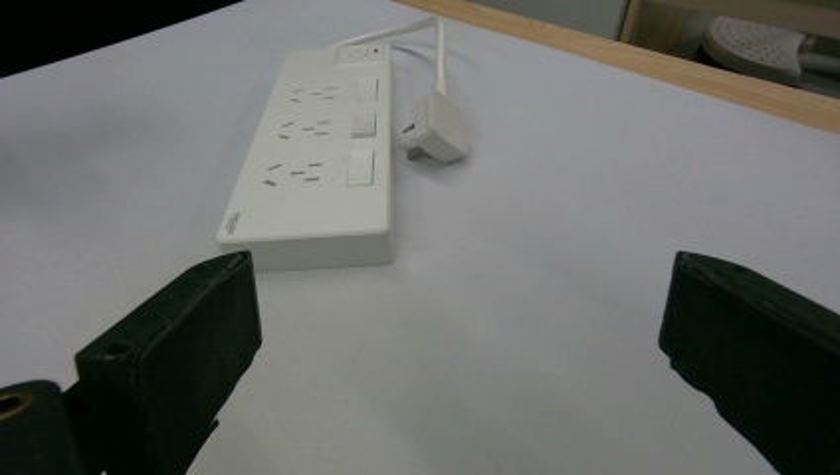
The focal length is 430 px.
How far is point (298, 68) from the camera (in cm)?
33.0
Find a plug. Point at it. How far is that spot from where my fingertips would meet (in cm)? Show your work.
Where the fingertips would meet: pixel (453, 262), depth ≈ 11.2 cm
Plug: pixel (438, 127), depth ≈ 25.3 cm
Forward = object depth - fingertip depth = 25.3 - 11.2 = 14.1 cm
Right of the fingertips ≈ 0.3 cm
Down from the fingertips ≈ -7.1 cm
Distance = sqrt(forward^2 + right^2 + down^2) = sqrt(14.1^2 + 0.3^2 + (-7.1)^2) = 15.8 cm
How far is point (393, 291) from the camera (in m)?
0.211
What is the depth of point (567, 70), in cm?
35.5
